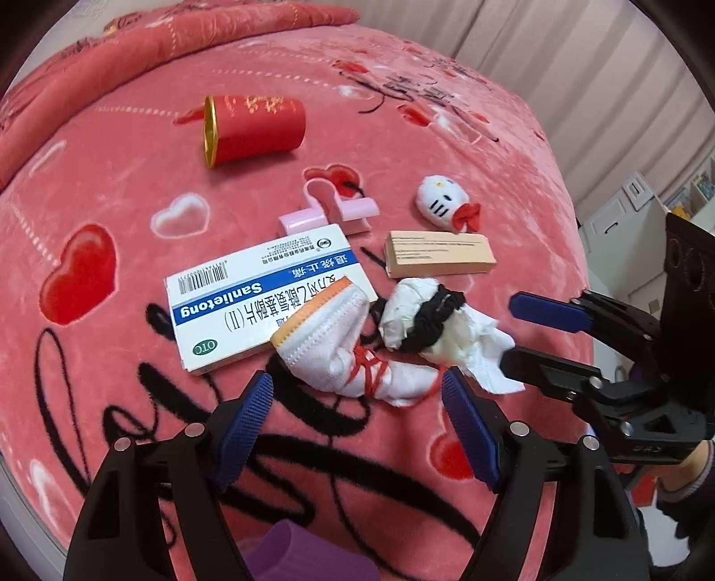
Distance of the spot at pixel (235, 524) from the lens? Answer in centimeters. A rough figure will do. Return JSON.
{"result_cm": 10}
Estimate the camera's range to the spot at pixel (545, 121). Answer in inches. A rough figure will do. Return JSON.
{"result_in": 42}
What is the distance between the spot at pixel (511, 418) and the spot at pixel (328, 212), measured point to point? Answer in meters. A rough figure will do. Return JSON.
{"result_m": 0.19}
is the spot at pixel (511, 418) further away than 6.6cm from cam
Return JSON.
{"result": true}
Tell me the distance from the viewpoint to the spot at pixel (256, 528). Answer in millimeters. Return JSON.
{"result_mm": 101}
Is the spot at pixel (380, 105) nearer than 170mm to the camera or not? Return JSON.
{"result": false}
